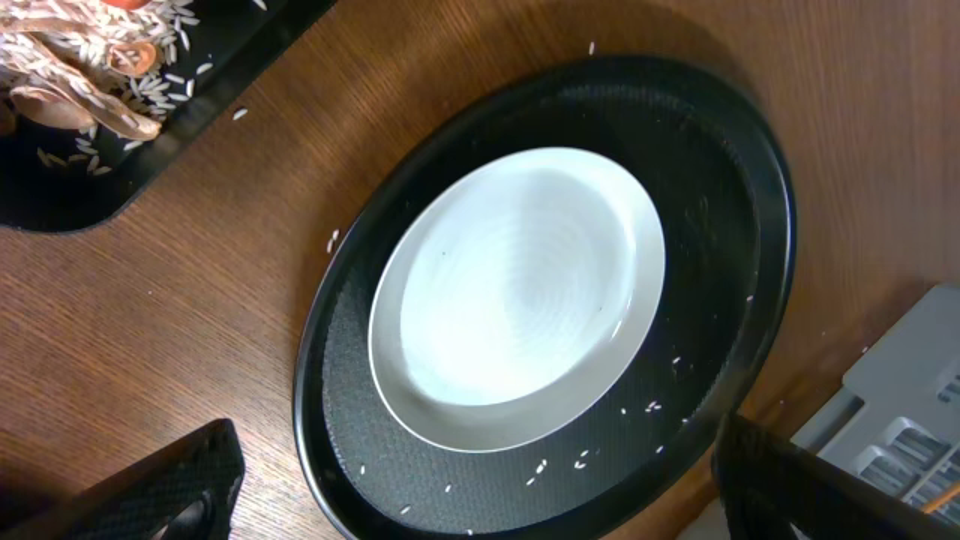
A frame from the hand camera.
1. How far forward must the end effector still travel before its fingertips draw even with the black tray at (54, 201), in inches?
3.5
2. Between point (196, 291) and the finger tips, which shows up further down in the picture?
the finger tips
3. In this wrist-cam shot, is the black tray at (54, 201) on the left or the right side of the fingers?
left
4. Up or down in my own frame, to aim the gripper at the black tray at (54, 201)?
up
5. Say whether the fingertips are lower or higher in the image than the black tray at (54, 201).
lower
